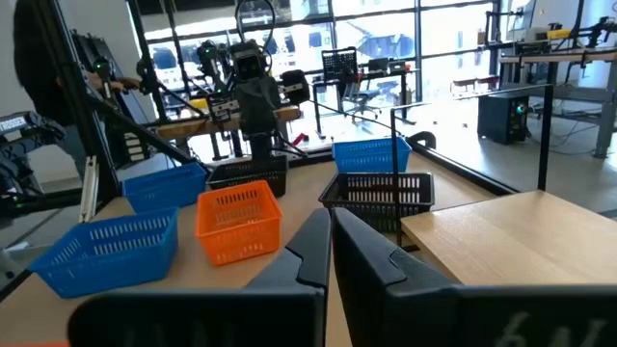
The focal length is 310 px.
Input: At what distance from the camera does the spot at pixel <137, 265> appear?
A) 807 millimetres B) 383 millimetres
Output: B)
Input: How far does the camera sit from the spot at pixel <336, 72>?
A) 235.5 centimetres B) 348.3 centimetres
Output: B)
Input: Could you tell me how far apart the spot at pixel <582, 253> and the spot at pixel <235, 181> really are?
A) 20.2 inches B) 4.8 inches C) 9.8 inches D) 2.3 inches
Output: A)
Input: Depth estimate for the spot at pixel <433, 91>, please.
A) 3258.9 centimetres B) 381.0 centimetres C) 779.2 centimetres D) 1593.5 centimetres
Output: B)
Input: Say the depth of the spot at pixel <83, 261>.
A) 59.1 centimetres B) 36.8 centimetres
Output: B)
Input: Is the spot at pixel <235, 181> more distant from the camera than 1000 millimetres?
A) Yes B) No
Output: B)
